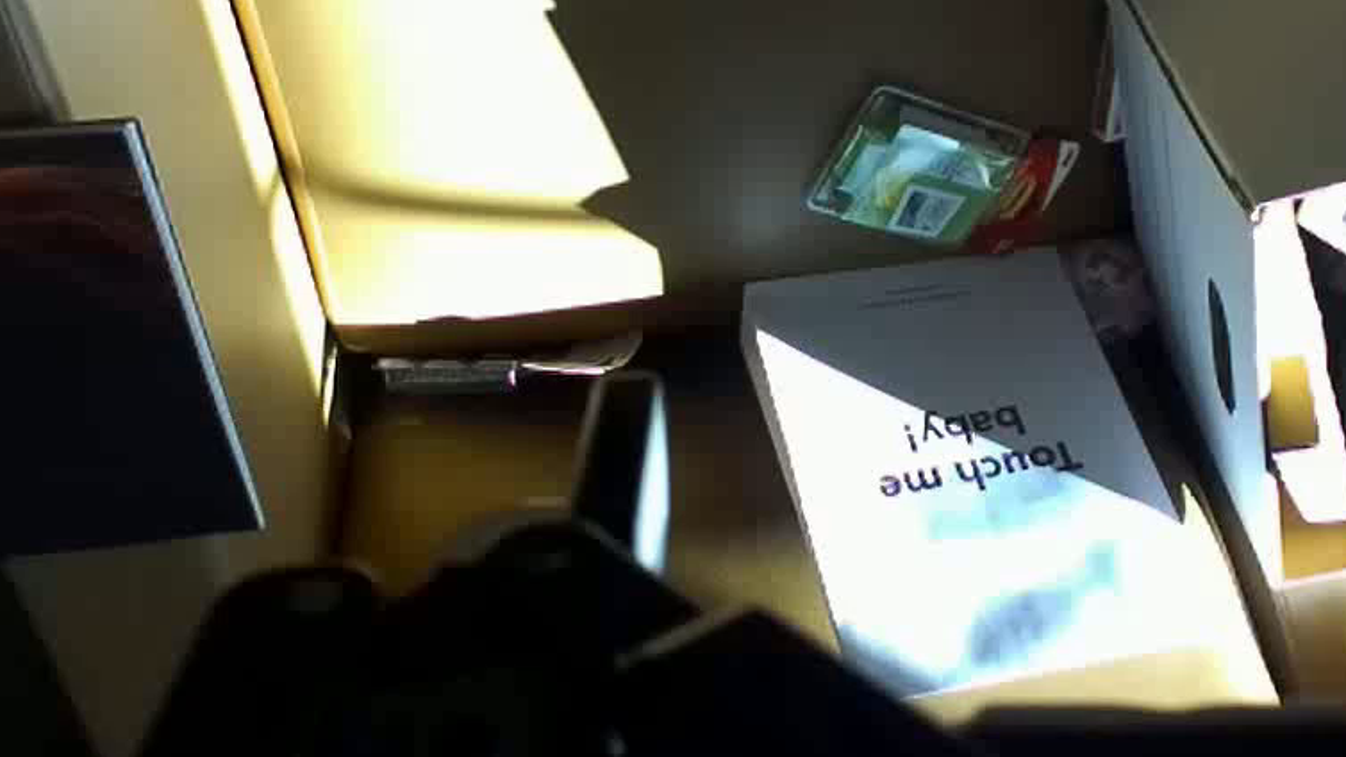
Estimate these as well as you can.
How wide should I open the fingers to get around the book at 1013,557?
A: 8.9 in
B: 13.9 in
A
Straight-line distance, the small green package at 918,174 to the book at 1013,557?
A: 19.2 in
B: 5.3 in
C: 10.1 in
C
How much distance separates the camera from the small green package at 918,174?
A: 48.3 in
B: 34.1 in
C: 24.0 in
B
